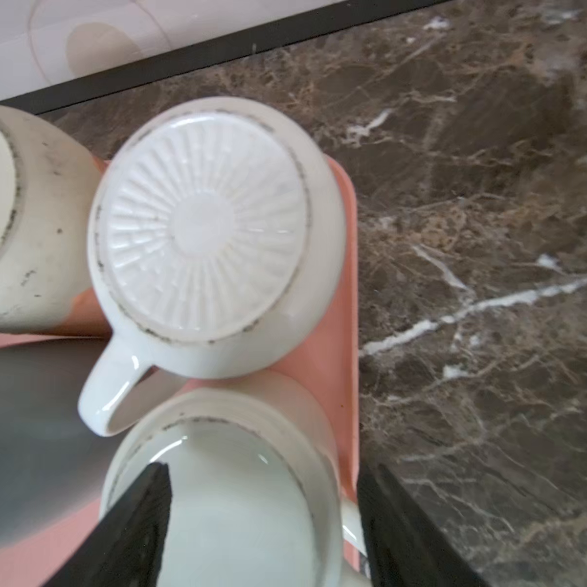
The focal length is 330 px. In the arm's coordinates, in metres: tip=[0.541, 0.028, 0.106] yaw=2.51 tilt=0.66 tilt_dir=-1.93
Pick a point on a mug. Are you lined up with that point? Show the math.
Mug: at (237, 512)
Going straight down, the gripper lands at: (263, 472)
Gap right in the image ≈ -0.009 m
Gap up in the image ≈ -0.011 m
Image right, in the arm's axes = (cos(yaw), sin(yaw)) = (cos(2.51), sin(2.51)) = (-0.807, 0.590)
Image up, in the arm's axes = (-sin(yaw), cos(yaw)) = (-0.590, -0.807)
Move = gap right × image right + gap up × image up = -0.009 × (-0.807, 0.590) + (-0.011) × (-0.590, -0.807) = (0.014, 0.004) m
Target = tip + move = (0.541, 0.028) + (0.014, 0.004) = (0.555, 0.032) m
Length of the move = √(0.014² + 0.004²) = 0.015 m
Lined up (within 0.02 m)? 0.015 < 0.02, so yes
